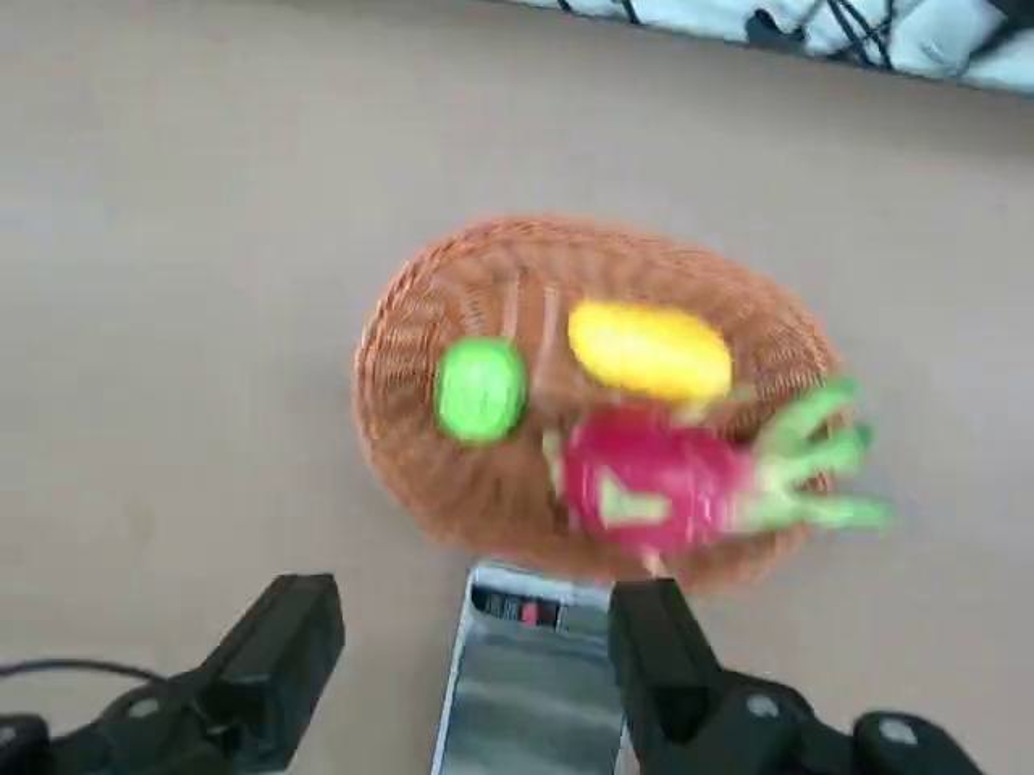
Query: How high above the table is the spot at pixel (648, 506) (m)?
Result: 0.13 meters.
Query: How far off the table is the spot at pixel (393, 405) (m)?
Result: 0.04 meters.
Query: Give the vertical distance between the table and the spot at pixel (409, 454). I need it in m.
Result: 0.03 meters.
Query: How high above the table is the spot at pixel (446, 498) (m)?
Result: 0.04 meters.
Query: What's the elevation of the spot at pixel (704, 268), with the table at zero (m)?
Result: 0.07 meters.
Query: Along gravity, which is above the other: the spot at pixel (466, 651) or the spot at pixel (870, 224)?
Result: The spot at pixel (466, 651).
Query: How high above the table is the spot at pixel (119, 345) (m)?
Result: 0.00 meters.
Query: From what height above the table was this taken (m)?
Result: 0.49 meters.
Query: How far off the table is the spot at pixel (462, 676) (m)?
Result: 0.03 meters.
